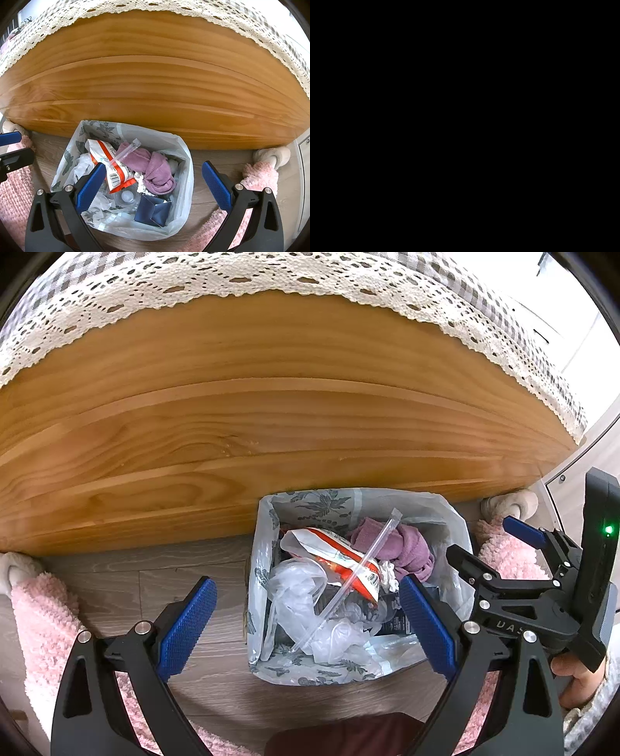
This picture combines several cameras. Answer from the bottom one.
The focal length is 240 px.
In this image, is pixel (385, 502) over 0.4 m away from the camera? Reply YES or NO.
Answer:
NO
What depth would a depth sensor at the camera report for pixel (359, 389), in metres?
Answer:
Close to 0.148 m.
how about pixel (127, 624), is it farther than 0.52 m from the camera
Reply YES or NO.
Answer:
NO
